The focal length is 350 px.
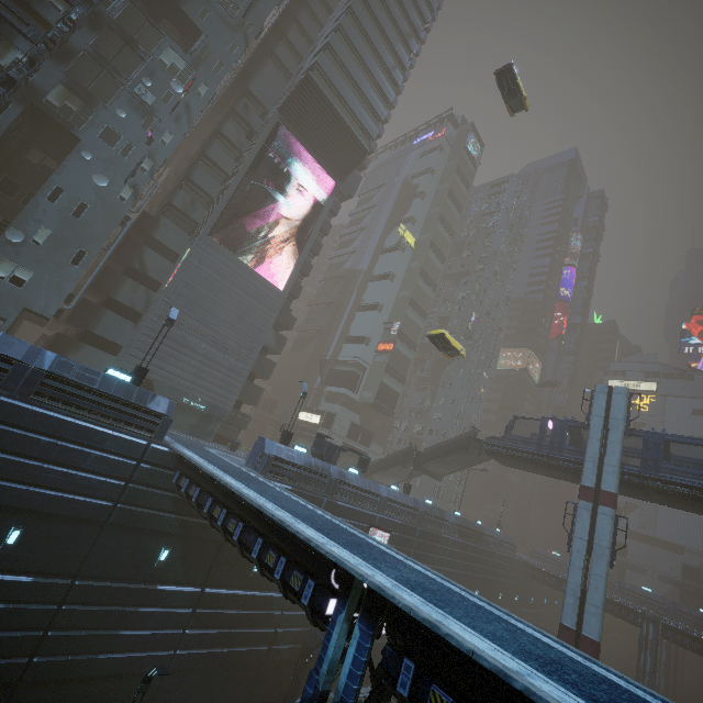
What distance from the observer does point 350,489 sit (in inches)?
1029

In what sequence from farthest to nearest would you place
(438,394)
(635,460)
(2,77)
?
(635,460), (438,394), (2,77)

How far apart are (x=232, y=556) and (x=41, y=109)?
31.0m

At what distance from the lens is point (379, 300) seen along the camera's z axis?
56344 mm

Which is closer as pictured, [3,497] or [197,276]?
[3,497]

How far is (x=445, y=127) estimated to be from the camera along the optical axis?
68812 millimetres

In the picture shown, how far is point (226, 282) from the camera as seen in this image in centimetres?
3045

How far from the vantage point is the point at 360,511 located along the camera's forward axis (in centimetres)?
2619

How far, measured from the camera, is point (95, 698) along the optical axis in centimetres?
1545

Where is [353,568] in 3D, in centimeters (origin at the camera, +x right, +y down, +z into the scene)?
(4, 480, 778)

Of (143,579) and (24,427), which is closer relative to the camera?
(24,427)

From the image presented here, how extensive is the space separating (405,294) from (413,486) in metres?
32.2

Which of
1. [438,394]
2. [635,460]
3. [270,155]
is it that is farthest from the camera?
[635,460]

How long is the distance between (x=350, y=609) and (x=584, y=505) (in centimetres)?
2415

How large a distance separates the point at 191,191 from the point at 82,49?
423 inches

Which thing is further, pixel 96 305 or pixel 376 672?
pixel 96 305

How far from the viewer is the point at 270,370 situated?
36812mm

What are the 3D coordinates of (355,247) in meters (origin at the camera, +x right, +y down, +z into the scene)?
(0.76, -20.62, 69.81)

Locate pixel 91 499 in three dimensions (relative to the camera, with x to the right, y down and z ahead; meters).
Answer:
(-11.21, 6.38, 15.17)

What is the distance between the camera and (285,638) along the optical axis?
21.8m

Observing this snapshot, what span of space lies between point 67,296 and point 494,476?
80998 millimetres

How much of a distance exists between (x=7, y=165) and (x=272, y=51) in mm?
26945

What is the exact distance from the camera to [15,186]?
25.9 meters
